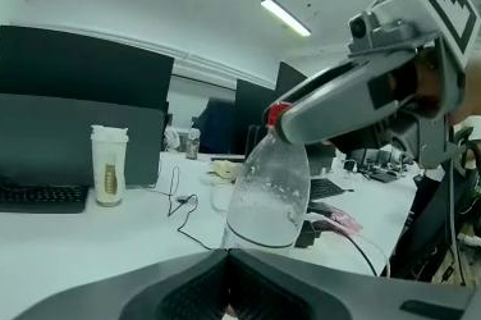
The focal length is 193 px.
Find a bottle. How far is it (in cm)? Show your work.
Location: (270, 196)
Edges: (241, 171), (309, 188)
Span in pixels = √((309 - 241)² + (188 - 171)²) = 70 px
Physical span ≈ 5.7 cm
Distance from the camera = focal length × physical span / span in pixels = 193 × 5.7 / 70 = 15.7 cm
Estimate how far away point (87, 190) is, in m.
0.470
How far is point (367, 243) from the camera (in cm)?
41.1
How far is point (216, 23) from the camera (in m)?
3.110
